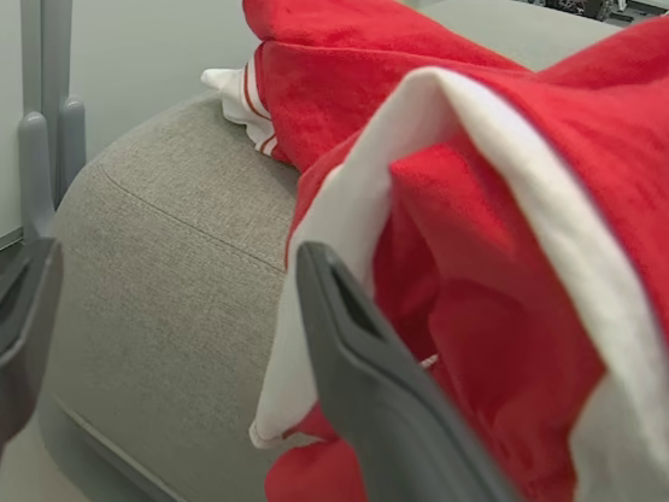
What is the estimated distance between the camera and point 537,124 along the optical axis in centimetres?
11.2

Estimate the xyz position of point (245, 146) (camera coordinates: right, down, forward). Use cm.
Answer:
(-6.3, -7.7, 43.1)

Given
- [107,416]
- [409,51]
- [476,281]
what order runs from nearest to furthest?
[476,281] < [409,51] < [107,416]

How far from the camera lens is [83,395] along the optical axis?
1.460 ft

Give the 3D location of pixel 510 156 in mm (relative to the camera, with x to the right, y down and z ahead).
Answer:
(29, -16, 111)

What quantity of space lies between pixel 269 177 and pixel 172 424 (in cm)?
18.5

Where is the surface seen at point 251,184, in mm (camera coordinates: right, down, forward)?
(-54, -46, 402)

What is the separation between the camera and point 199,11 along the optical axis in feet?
2.853

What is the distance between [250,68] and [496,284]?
33.6cm

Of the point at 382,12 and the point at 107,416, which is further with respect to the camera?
the point at 107,416

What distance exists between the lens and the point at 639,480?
0.115 metres

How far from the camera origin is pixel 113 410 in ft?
1.421

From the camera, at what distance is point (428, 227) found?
0.122 meters

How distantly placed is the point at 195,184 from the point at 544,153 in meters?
0.315

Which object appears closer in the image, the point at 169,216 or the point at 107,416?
the point at 169,216

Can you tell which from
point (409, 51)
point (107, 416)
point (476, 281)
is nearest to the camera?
point (476, 281)

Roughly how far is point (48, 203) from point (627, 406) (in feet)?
2.368

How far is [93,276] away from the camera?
0.397 metres

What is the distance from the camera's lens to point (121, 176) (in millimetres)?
406

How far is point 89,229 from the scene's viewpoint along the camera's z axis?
399 millimetres

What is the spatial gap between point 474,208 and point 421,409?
0.052 meters

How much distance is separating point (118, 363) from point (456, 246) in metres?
0.345
